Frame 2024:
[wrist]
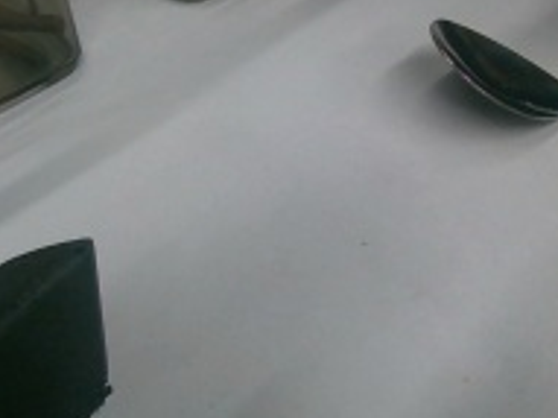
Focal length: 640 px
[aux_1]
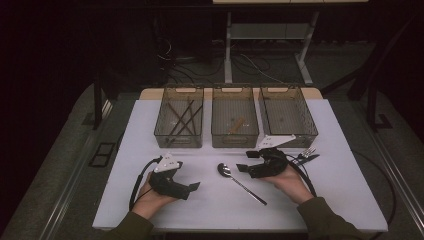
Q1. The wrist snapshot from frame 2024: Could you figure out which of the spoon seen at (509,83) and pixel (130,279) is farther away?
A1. The spoon seen at (509,83)

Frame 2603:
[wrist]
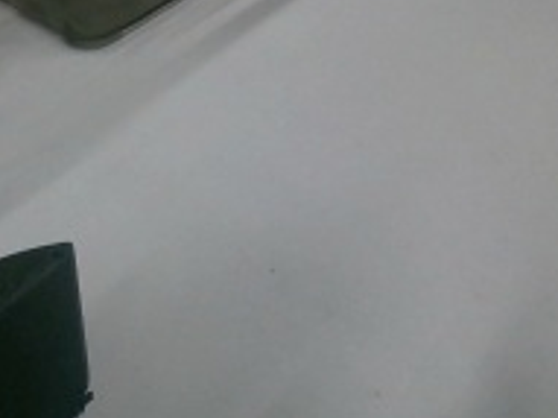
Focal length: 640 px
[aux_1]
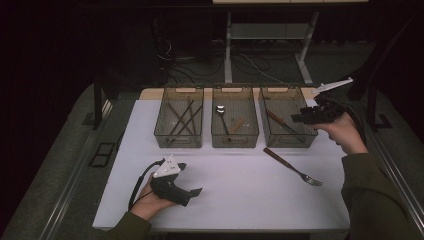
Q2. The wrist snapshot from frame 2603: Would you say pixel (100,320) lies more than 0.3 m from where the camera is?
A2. No

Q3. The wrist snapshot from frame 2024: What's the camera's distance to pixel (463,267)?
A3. 0.152 m

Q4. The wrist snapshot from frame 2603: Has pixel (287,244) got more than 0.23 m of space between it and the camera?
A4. No

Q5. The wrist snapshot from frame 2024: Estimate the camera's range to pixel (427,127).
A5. 0.180 m

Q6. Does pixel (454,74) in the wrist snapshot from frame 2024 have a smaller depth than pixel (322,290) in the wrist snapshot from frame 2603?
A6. No

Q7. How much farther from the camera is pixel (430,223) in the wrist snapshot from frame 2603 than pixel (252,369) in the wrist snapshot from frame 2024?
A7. 0.035 m

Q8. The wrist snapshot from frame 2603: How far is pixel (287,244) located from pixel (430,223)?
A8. 0.039 m

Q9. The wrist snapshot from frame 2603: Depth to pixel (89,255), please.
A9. 0.161 m

